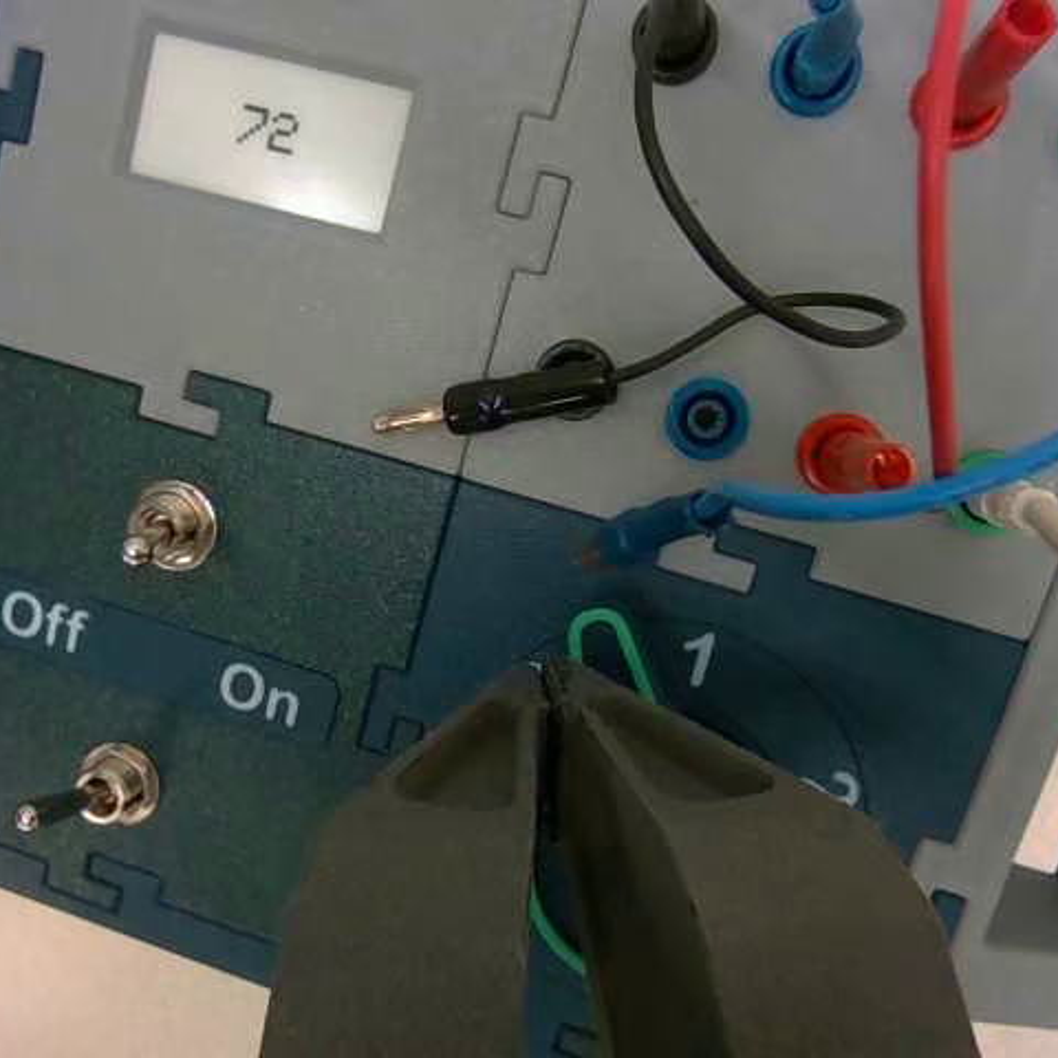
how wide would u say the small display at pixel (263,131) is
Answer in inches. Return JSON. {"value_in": 0.9}
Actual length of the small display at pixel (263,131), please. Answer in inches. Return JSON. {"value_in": 1.9}
